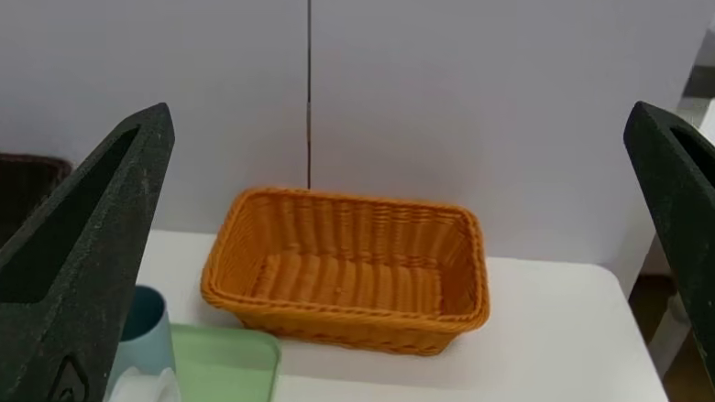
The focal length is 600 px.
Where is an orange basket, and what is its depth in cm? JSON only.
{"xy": [347, 267], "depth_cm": 73.8}
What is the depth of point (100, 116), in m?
0.71
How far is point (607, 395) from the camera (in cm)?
60.9
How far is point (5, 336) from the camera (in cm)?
6.7
